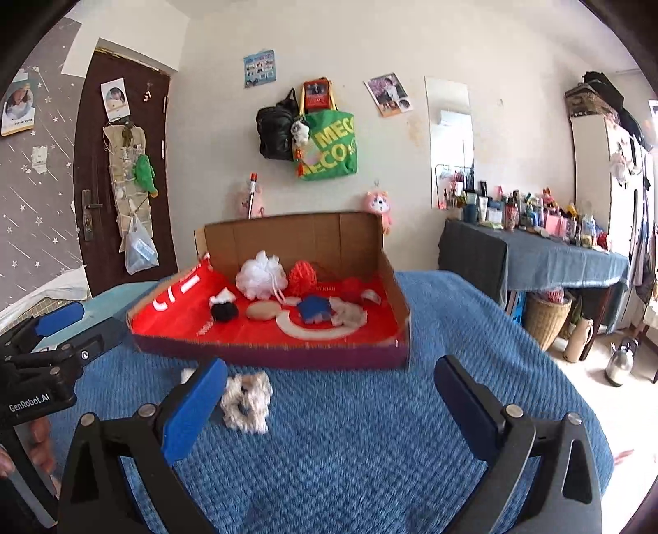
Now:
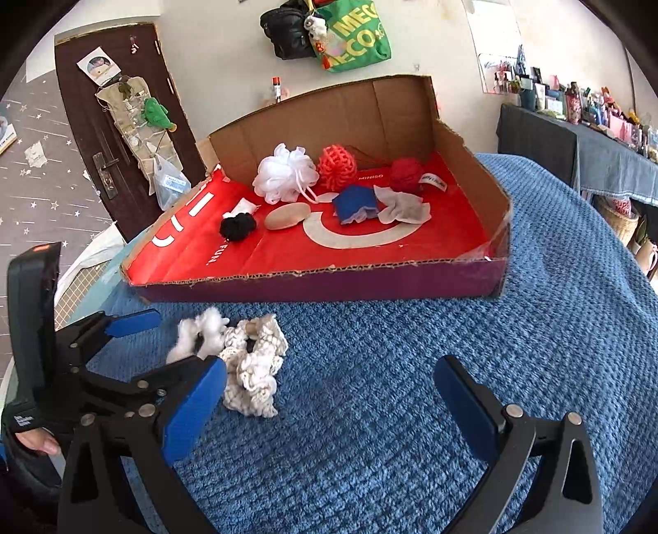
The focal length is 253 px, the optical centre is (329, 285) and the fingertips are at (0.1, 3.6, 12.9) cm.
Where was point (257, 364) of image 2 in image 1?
[258, 396]
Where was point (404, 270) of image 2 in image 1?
[348, 349]
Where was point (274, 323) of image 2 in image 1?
[265, 377]
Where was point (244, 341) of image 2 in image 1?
[240, 387]
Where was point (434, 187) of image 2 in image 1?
[371, 301]
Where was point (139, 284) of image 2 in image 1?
[143, 335]
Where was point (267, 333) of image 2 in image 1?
[259, 383]
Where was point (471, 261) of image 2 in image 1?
[387, 345]
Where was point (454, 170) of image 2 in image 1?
[386, 289]
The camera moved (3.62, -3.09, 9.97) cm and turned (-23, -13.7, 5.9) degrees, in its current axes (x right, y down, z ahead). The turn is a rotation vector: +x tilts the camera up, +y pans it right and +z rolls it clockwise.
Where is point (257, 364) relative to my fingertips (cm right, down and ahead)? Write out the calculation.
Match in image 1: (258, 396)
Lens distortion: too large to triangulate
Depth ≈ 13.2 cm
Right of the camera ≈ -4.0 cm
Down from the camera ≈ 4.4 cm
From the fingertips = (right, down, depth) − fingertips = (-4.0, 4.4, 13.2) − (0.1, 3.6, 12.9) = (-4.1, 0.8, 0.3) cm
Is that point where the fingertips would close? maybe
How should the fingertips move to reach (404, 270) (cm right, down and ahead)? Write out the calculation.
Match in image 1: (348, 349)
Lens distortion: too large to triangulate
Depth ≈ 13.2 cm
Right of the camera = (x − centre x) × depth ÷ focal length = (404 − 329) × 13.2 ÷ 253 = 3.9 cm
Down from the camera = (y − centre y) × depth ÷ focal length = (270 − 285) × 13.2 ÷ 253 = -0.8 cm
From the fingertips = (right, down, depth) − fingertips = (3.9, -0.8, 13.2) − (0.1, 3.6, 12.9) = (3.8, -4.4, 0.3) cm
Is that point where the fingertips would close? no
